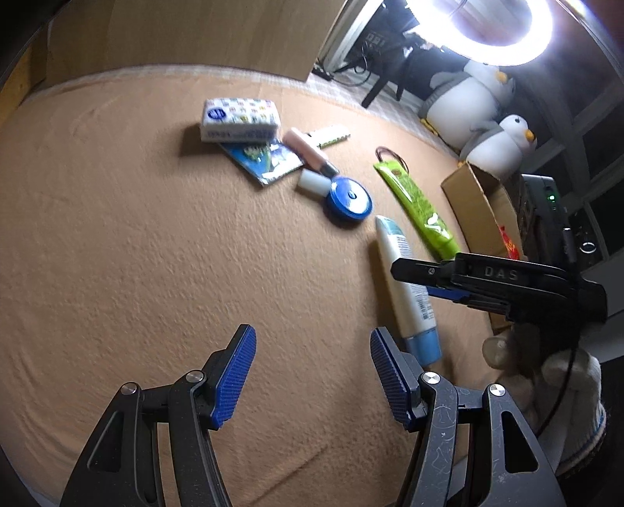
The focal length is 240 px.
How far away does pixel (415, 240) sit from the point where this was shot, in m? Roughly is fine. roughly 0.26 meters
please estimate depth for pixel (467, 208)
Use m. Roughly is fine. roughly 0.30 meters
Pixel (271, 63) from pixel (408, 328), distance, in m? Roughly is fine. roughly 0.42 meters
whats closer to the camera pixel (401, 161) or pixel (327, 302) pixel (327, 302)
